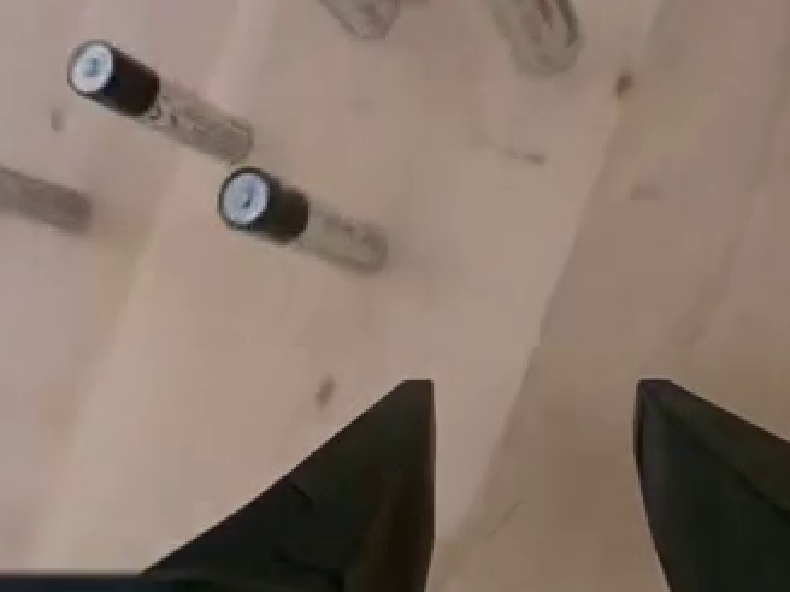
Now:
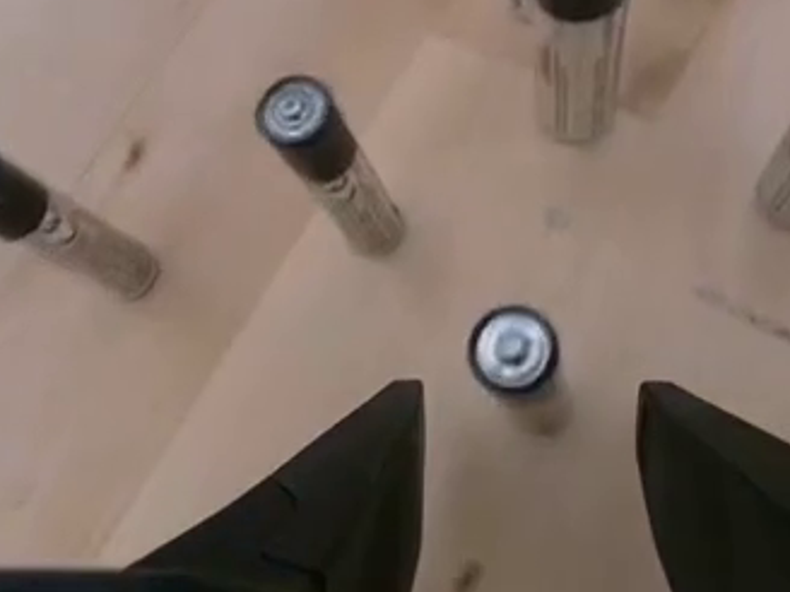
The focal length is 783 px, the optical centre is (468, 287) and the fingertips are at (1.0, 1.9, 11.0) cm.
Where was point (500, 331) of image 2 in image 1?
[236, 184]
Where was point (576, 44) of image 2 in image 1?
out of view
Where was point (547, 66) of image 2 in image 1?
out of view
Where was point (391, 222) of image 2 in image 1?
[236, 136]
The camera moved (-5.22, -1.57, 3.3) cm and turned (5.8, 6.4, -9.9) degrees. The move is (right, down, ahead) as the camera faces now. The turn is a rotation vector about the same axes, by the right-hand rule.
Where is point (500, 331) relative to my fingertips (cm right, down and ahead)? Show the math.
Match in image 1: (236, 184)
Lens distortion: small
Without the rotation = (236, 184) rotated by (-5.8, -6.4, 9.9) degrees = (156, 214)
Disparity in x = 156 - 500 = -344 px
Pixels from centre = 156 - 468 = -312 px
Depth = (focal length × move right - pixels from centre × move ahead) / disparity = (783 × (-5.22) - (-312) × 3.3) / (-344) = (-4087.26 - (-1029.6)) / (-344) = -3057.66 / (-344) = 8.9 cm
Right of the camera = (x - centre x) × depth / focal length = (500 - 468) × 8.9 / 783 = 0.4 cm
Down from the camera = (y - centre y) × depth / focal length = (331 - 287) × 8.9 / 783 = 0.5 cm
Offset = (right, down, depth) - fingertips = (0.4, 0.5, 8.9) - (1.0, 1.9, 11.0) = (-0.6, -1.4, -2.1) cm
Between the fingers? no
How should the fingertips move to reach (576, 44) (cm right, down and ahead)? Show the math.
Match in image 1: out of view, so can't triangulate
Depth by eye ≈ 11.2 cm
Right of the camera = (x - centre x) × depth / focal length = (576 - 468) × 11.2 / 783 = 1.5 cm
Down from the camera = (y - centre y) × depth / focal length = (44 - 287) × 11.2 / 783 = -3.5 cm
Offset = (right, down, depth) - fingertips = (1.5, -3.5, 11.2) - (1.0, 1.9, 11.0) = (0.5, -5.4, 0.2) cm
Between the fingers? no
